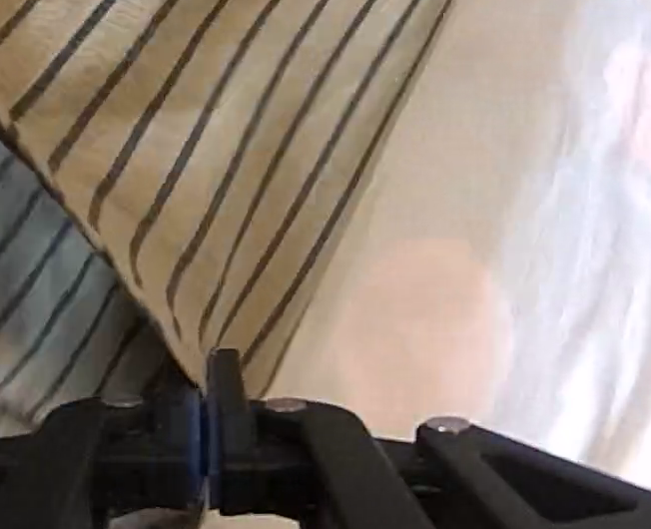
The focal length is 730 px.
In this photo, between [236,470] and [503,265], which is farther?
[503,265]

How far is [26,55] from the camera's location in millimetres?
166

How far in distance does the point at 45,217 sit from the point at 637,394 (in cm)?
20.7

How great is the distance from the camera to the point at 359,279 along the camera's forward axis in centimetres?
21.0

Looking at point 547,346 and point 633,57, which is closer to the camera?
point 547,346

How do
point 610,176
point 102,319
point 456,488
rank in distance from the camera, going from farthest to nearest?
point 610,176 → point 102,319 → point 456,488

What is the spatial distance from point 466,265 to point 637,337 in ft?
0.28

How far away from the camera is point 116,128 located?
175 mm

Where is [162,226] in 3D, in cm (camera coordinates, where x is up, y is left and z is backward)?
(0.9, 3.8, -17.5)

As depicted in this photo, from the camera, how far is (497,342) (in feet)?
0.75

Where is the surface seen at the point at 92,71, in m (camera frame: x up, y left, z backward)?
(0.047, 0.056, -0.174)

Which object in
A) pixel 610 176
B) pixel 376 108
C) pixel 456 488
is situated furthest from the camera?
pixel 610 176

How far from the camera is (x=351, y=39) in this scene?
220 mm

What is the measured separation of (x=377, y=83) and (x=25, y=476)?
0.570ft

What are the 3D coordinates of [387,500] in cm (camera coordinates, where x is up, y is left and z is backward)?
(-2.5, -0.7, -7.9)

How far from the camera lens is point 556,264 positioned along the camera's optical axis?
0.25 meters

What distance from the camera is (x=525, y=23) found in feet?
0.89

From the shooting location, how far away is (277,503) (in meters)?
0.10

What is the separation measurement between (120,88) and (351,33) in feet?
0.25

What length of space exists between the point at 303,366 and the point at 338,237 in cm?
3.7

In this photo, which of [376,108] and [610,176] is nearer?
[376,108]

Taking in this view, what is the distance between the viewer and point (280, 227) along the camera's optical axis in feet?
0.65

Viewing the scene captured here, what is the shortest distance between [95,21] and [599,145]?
192mm
